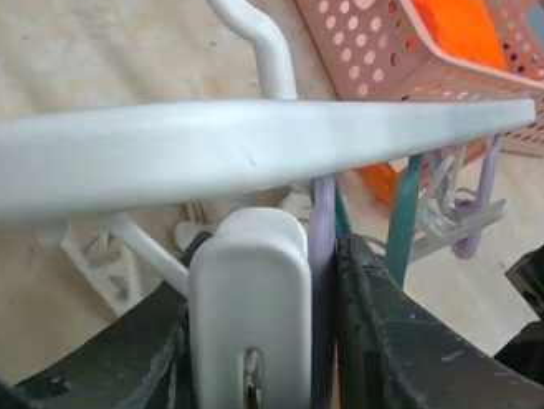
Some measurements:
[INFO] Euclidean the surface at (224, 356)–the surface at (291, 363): 0.9 centimetres
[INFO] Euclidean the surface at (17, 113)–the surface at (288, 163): 25.6 centimetres
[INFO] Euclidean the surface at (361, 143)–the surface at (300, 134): 1.7 centimetres
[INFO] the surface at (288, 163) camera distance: 9.4 centimetres
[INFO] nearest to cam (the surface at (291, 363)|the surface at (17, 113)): the surface at (291, 363)
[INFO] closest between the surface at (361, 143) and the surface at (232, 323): the surface at (232, 323)
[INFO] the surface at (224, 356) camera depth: 9.1 centimetres
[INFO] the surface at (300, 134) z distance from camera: 9.7 centimetres
